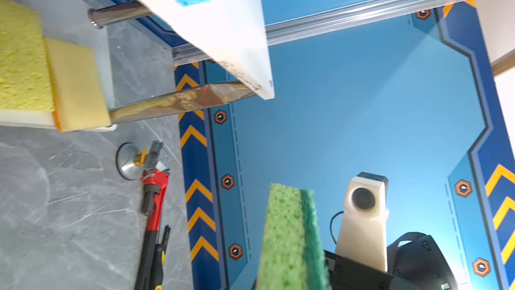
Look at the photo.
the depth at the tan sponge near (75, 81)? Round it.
35 cm, roughly.
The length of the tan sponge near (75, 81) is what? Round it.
12 cm, roughly.
